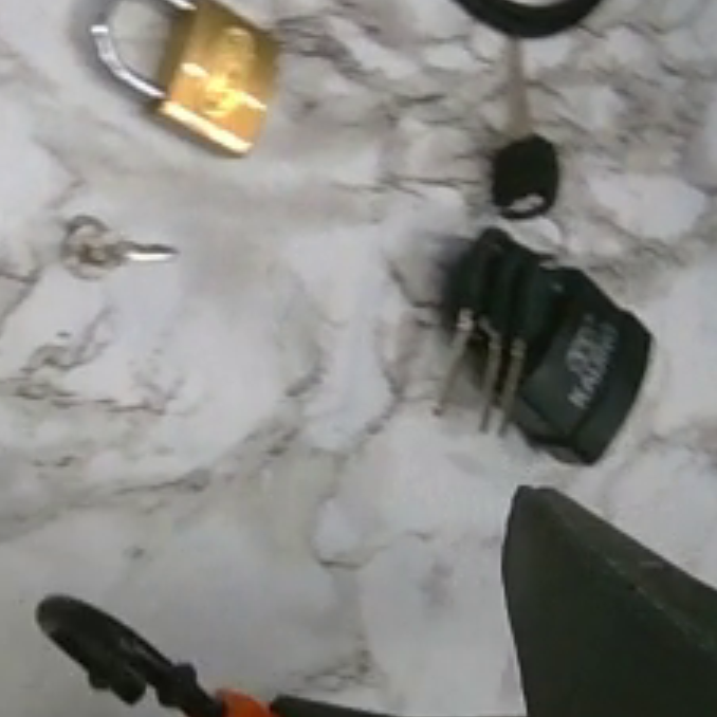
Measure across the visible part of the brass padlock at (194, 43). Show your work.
True size ≈ 3.5 cm
Opposite edges: (156, 110), (218, 2)
Size in pixels = √((218 - 156)² + (110 - 2)²) = 125 px
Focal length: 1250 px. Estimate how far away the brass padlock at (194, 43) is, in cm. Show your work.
Depth = focal length · true size / size in pixels = 1250 · 3.5 / 125 = 35.0 cm
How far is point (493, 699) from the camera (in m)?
0.454
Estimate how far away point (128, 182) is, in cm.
34.2
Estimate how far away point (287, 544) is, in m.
0.388
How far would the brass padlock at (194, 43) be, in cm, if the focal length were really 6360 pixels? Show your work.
Depth = focal length · true size / size in pixels = 6360 · 3.5 / 125 = 178.1 cm
